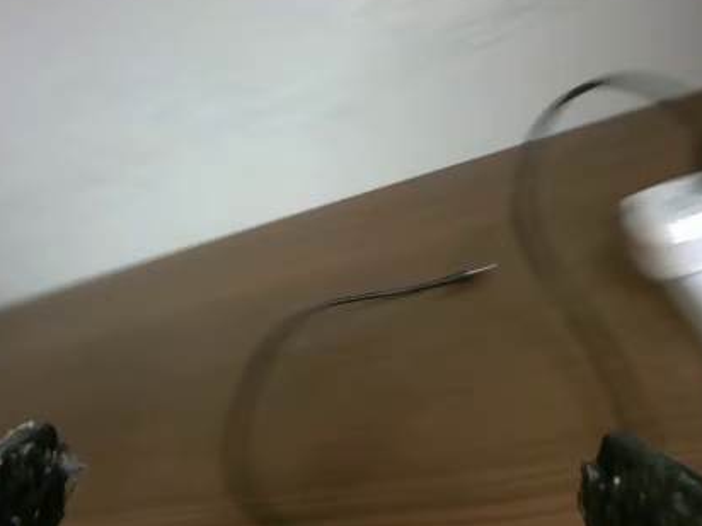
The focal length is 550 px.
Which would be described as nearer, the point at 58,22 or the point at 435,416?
the point at 435,416

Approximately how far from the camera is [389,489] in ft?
0.969

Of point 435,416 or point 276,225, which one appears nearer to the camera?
point 435,416

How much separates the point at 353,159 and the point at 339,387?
0.319 metres

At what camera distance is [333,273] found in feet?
1.661

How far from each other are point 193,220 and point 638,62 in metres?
0.515

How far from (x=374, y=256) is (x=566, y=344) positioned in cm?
20.7

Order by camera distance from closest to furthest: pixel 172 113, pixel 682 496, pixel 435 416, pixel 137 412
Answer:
pixel 682 496 < pixel 435 416 < pixel 137 412 < pixel 172 113

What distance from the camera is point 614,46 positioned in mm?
546

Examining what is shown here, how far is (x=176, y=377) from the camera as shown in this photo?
0.449m

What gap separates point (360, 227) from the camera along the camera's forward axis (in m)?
0.565

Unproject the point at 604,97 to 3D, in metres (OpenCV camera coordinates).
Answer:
(0.261, -0.171, 0.574)

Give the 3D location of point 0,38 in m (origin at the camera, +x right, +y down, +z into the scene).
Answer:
(-0.371, -0.238, 0.563)

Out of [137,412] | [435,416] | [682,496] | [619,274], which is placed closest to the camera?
[682,496]

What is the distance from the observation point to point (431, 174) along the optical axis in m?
0.617

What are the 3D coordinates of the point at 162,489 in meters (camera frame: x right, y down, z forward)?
(-0.120, 0.144, 0.349)

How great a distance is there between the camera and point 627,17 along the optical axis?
53.1 cm

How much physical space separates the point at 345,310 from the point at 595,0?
1.246 feet

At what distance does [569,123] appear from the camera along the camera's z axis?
59.0 centimetres

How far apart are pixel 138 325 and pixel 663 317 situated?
1.483 feet

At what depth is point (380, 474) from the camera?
12.02 inches

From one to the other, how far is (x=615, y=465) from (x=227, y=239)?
602 millimetres

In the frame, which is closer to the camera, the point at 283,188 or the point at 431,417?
the point at 431,417
